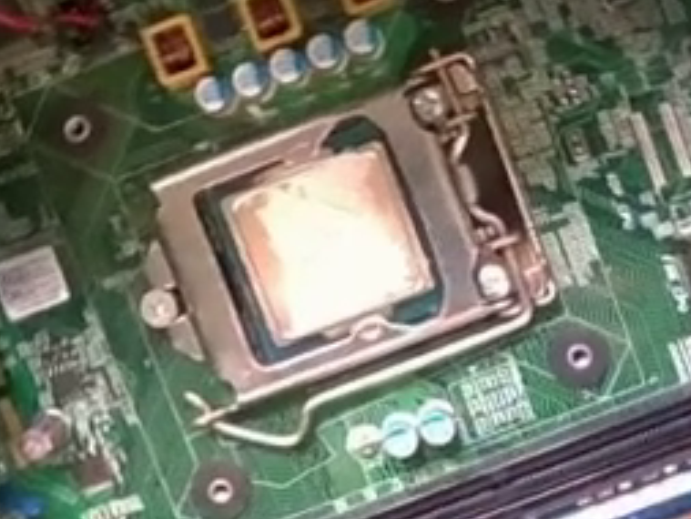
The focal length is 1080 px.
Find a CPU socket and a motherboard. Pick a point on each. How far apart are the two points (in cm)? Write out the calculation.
CPU socket: at (340, 255), depth ≈ 20.5 cm
Motherboard: at (195, 187), depth ≈ 20.4 cm
Offset in the image plane ≈ 3.0 cm
Depth offset = 20.5 - 20.4 = 0.1 cm
Straight-line distance = √(offset in the image plane² + depth offset²) = √(3.0² + 0.1²) = 3.0 cm
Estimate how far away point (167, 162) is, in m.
0.21
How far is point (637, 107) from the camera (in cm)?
20.7
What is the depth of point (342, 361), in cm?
20.6
